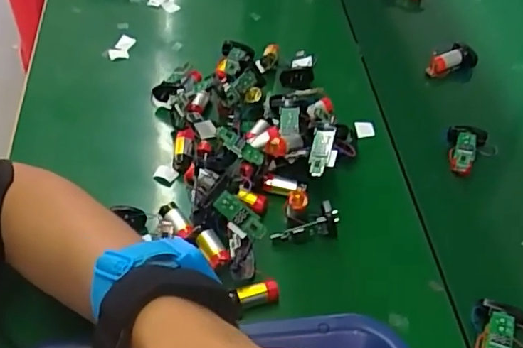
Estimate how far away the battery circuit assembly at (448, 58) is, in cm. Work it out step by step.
Edge pixels: (425, 70), (478, 56)
Actual span ≈ 5.6 cm
Span in pixels = sqrt((478 - 425)^2 + (70 - 56)^2) = 55 px
Focal length ≈ 550 px
Distance from the camera = focal length * actual span / span in pixels = 550 * 5.6 / 55 = 56.0 cm
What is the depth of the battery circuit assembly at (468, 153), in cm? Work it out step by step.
Edge pixels: (465, 125), (465, 176)
Actual span ≈ 4.5 cm
Span in pixels = 176 - 125 = 51 px
Distance from the camera = focal length * actual span / span in pixels = 550 * 4.5 / 51 = 48.5 cm
